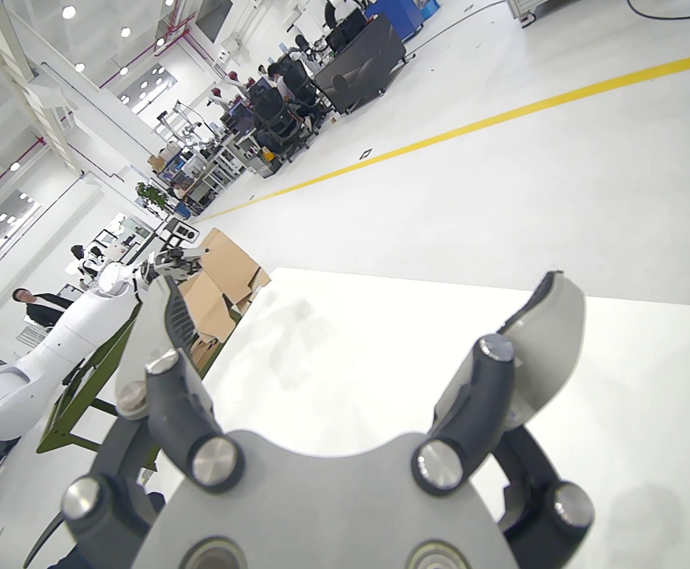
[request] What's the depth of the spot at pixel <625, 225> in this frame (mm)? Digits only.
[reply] 901
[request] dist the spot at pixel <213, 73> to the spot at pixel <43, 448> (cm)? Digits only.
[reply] 763.1
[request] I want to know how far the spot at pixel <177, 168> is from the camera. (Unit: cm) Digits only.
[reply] 538.4
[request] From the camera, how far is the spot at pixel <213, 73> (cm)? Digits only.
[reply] 598.9
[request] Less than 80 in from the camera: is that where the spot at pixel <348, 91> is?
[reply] No
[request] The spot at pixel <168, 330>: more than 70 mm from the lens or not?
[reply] Yes
